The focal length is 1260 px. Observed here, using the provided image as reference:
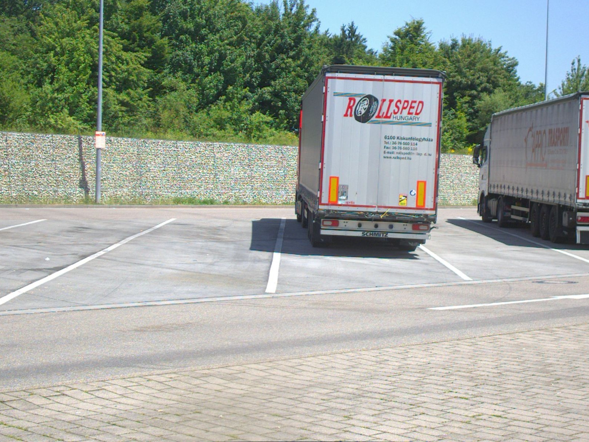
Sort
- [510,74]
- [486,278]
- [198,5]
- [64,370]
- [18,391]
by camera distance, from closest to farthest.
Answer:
[18,391] < [64,370] < [486,278] < [198,5] < [510,74]

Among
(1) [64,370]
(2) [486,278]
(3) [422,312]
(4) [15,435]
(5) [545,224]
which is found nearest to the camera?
(4) [15,435]

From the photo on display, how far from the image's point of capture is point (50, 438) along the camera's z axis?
7.04 m

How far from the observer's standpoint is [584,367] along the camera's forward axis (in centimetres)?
1022

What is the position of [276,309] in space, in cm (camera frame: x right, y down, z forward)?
(-23, 114, 1632)

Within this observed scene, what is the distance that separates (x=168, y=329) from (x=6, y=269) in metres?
7.78

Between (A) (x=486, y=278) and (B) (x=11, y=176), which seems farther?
(B) (x=11, y=176)

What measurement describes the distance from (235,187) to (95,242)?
26049mm

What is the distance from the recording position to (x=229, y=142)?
53.5 meters

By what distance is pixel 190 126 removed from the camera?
184ft

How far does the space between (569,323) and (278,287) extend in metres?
6.11

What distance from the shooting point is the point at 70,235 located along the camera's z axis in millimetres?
29463

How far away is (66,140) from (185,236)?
1791 centimetres

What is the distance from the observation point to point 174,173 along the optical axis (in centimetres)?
5115

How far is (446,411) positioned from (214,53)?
163 ft

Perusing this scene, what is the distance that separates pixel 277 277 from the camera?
2154cm

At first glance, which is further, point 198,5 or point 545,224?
point 198,5

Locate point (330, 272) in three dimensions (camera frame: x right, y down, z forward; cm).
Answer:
(65, 92, 2292)

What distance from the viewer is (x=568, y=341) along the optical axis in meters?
11.9

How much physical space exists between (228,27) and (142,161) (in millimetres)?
10563

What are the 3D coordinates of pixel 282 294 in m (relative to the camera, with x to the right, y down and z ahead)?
(-0.18, 1.10, 19.05)

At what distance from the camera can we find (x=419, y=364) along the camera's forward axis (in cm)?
1024

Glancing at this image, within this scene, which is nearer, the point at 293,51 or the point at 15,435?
the point at 15,435
